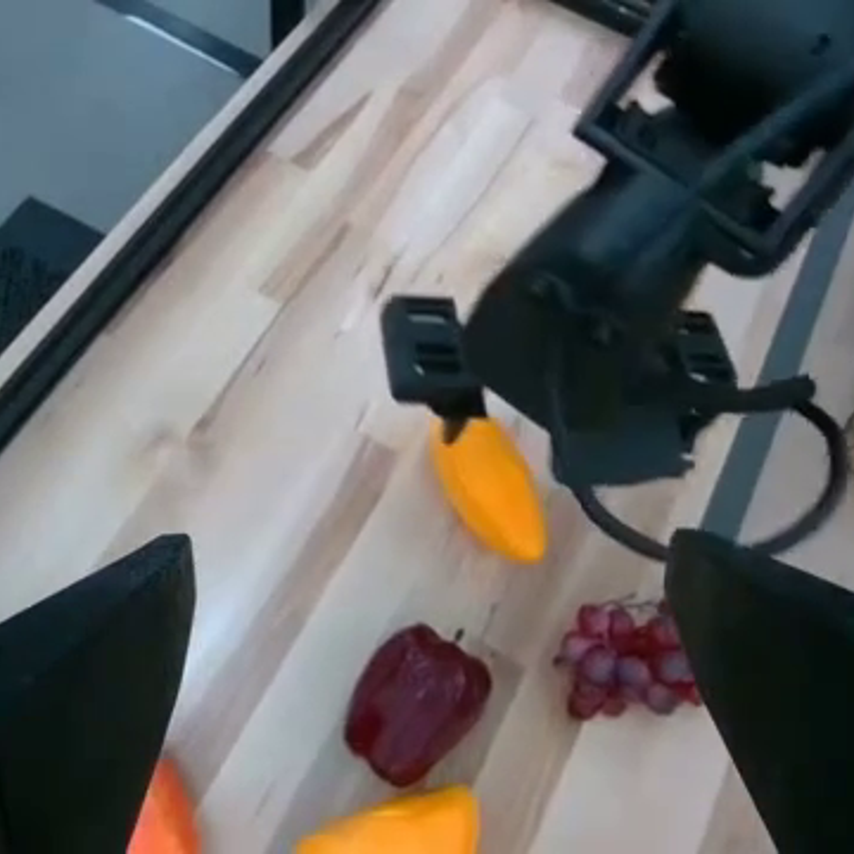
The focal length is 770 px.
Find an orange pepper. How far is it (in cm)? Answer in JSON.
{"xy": [482, 466], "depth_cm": 47.7}
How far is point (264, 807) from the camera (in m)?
0.43
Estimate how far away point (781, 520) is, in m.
0.53
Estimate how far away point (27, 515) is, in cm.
48.7
